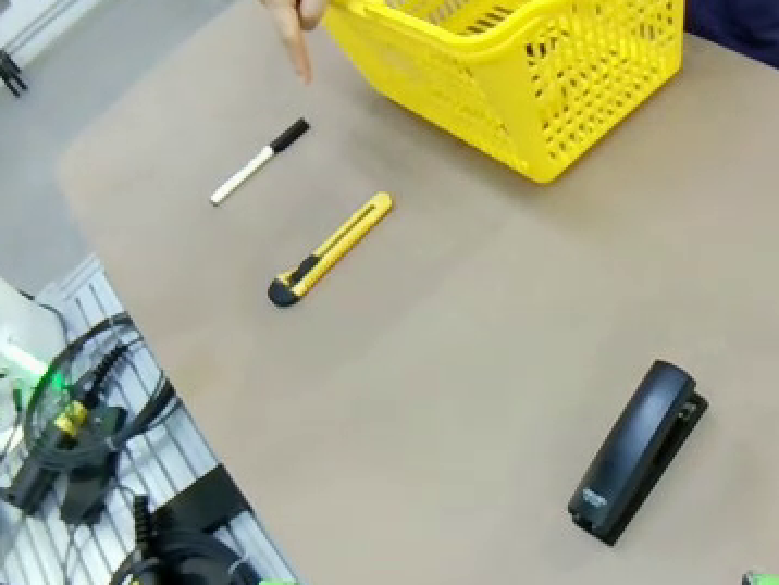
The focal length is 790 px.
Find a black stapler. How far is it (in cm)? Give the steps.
Location: (666, 407)
Opposite edges: (587, 529), (686, 375)
Size in pixels = sqrt((686 - 587)**2 + (529 - 375)**2) = 183 px
Actual size ~ 11.4 cm
Depth = focal length * actual size / size in pixels = 790 * 11.4 / 183 = 49.2 cm
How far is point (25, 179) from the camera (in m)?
2.955
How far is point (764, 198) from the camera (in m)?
0.607
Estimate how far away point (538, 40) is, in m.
0.541
